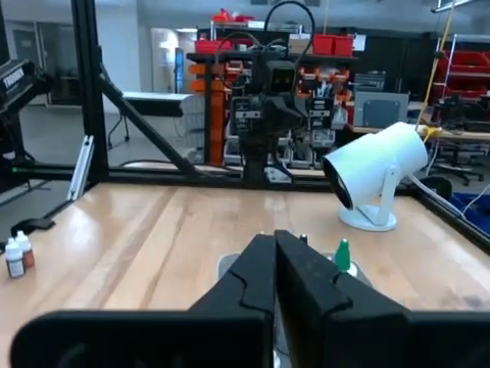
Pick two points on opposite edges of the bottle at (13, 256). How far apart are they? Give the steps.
True span ≈ 5.1 cm
Opposite edges: (11, 237), (17, 277)
Span in the image = √((17 − 11)² + (277 − 237)²) = 40 px
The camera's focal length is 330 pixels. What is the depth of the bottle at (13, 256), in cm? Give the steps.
Depth = focal length × true span ÷ span in the image = 330 × 5.1 ÷ 40 = 42.1 cm
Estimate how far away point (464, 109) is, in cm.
257.6
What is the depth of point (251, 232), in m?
0.56
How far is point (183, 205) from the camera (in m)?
0.65
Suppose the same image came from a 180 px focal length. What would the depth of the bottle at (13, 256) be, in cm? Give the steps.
Depth = focal length × true span ÷ span in the image = 180 × 5.1 ÷ 40 = 22.9 cm
